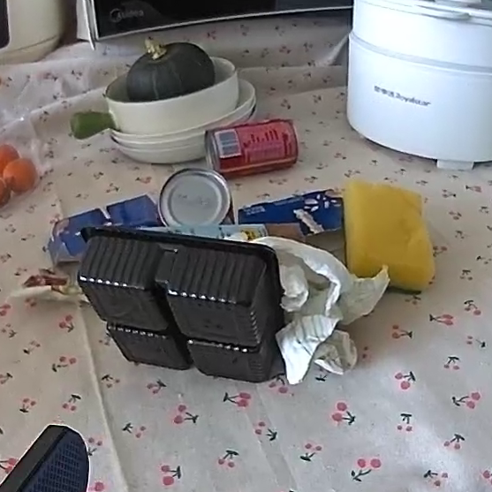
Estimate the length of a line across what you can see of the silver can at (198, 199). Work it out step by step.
Actual span: about 5.2 cm
Edge pixels: (159, 194), (232, 205)
Span in pixels = sqrt((232 - 159)^2 + (205 - 194)^2) = 74 px
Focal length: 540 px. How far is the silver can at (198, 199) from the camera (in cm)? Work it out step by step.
Depth = focal length * actual span / span in pixels = 540 * 5.2 / 74 = 37.9 cm
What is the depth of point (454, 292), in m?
0.402
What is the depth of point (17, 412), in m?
0.307
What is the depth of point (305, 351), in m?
0.306
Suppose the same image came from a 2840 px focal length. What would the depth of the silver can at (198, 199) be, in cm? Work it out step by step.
Depth = focal length * actual span / span in pixels = 2840 * 5.2 / 74 = 199.6 cm
